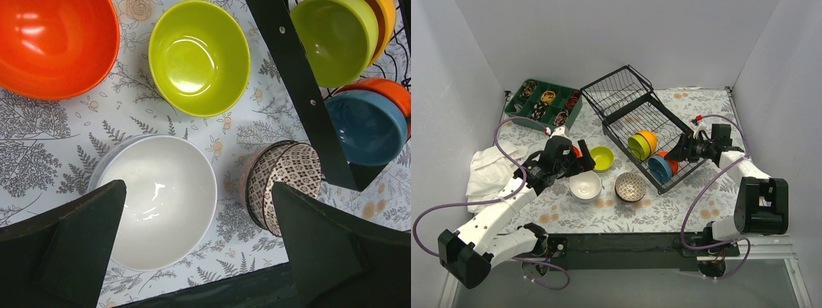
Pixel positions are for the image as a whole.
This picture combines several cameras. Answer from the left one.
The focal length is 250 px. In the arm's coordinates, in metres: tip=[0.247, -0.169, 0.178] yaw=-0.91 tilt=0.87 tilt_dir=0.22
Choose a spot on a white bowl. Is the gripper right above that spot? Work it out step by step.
White bowl: pixel (161, 199)
Going straight down, the gripper lands at: (146, 162)
Gap right in the picture ≈ 0.016 m
Gap up in the picture ≈ -0.041 m
Picture right, in the arm's axes = (cos(yaw), sin(yaw)) = (cos(-0.91), sin(-0.91)) = (0.614, -0.790)
Picture up, in the arm's axes = (-sin(yaw), cos(yaw)) = (0.790, 0.614)
Move = gap right * picture right + gap up * picture up = 0.016 * (0.614, -0.790) + (-0.041) * (0.790, 0.614) = (-0.023, -0.038) m
Target = tip + move = (0.247, -0.169) + (-0.023, -0.038) = (0.224, -0.207) m
Distance to move = sqrt((-0.023)^2 + (-0.038)^2) = 0.044 m
Lined up (within 0.02 m)? 0.044 >= 0.02, so no
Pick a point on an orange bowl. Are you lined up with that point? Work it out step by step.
Orange bowl: pixel (51, 45)
Going straight down, the gripper lands at: (146, 162)
Gap right in the picture ≈ -0.080 m
Gap up in the picture ≈ 0.106 m
Picture right, in the arm's axes = (cos(yaw), sin(yaw)) = (cos(-0.91), sin(-0.91)) = (0.614, -0.790)
Picture up, in the arm's axes = (-sin(yaw), cos(yaw)) = (0.790, 0.614)
Move = gap right * picture right + gap up * picture up = -0.080 * (0.614, -0.790) + 0.106 * (0.790, 0.614) = (0.035, 0.128) m
Target = tip + move = (0.247, -0.169) + (0.035, 0.128) = (0.282, -0.041) m
Distance to move = sqrt(0.035^2 + 0.128^2) = 0.133 m
Lined up (within 0.02 m)? 0.133 >= 0.02, so no
